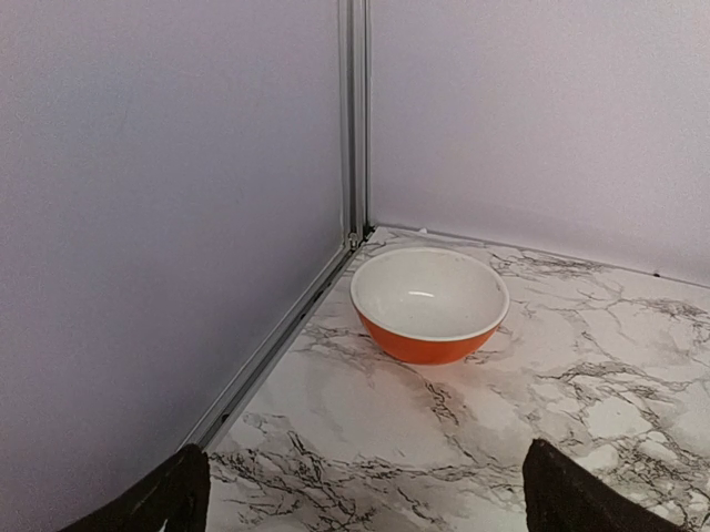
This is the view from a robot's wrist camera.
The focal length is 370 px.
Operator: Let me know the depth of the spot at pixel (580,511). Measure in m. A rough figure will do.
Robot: 0.06 m
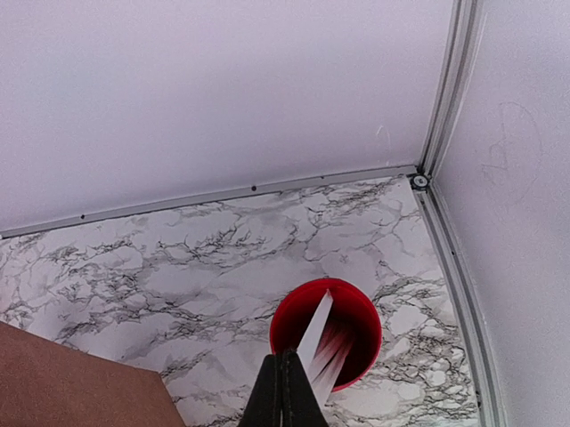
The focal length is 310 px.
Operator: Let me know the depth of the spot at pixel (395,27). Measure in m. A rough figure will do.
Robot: 0.35 m
